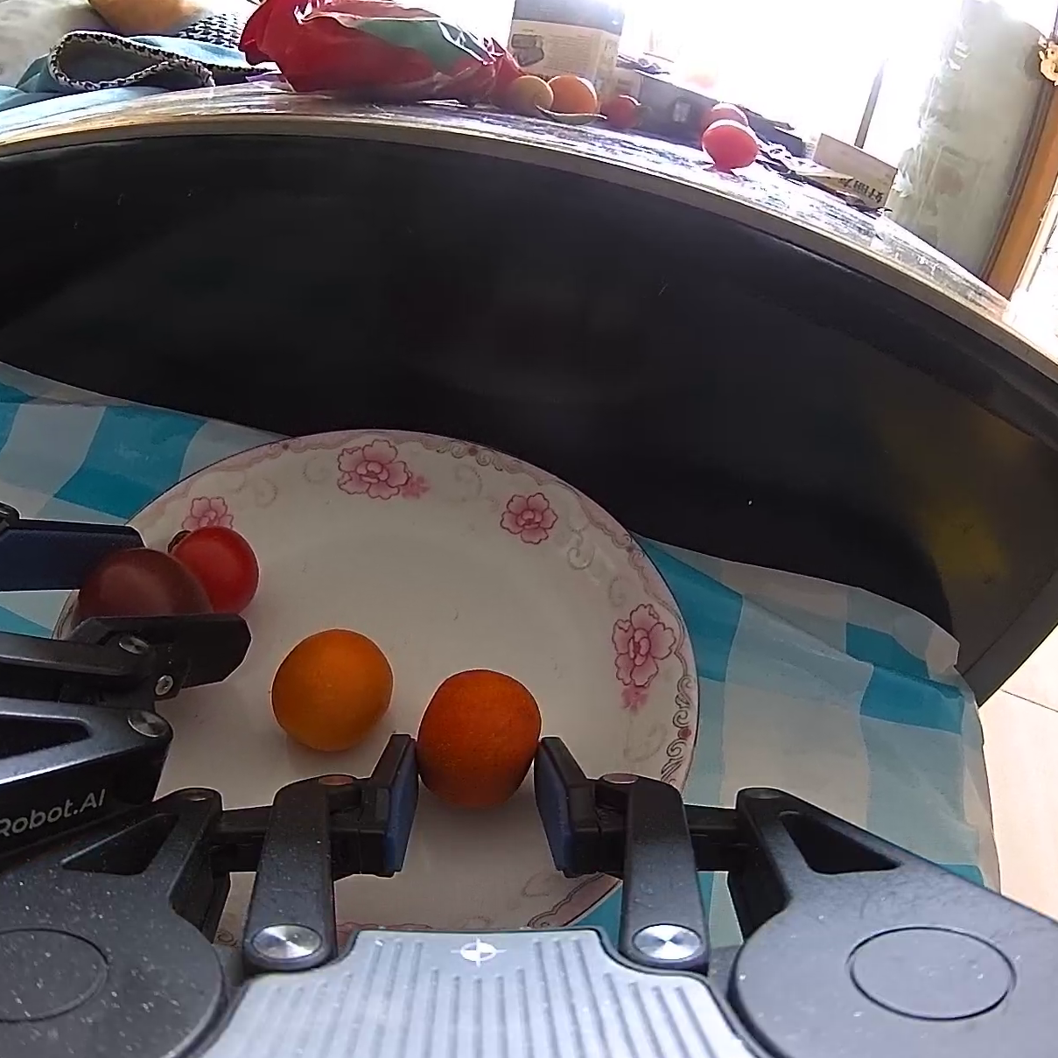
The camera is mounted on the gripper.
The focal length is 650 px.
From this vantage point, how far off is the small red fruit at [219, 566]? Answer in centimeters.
17.9 centimeters
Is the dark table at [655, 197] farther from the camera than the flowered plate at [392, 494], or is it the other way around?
The flowered plate
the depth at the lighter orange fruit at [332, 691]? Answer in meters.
0.163 meters
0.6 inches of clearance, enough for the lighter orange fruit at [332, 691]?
Nope
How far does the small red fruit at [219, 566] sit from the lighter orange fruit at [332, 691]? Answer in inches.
2.1 inches
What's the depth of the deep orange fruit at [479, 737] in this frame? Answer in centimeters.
13.3 centimeters
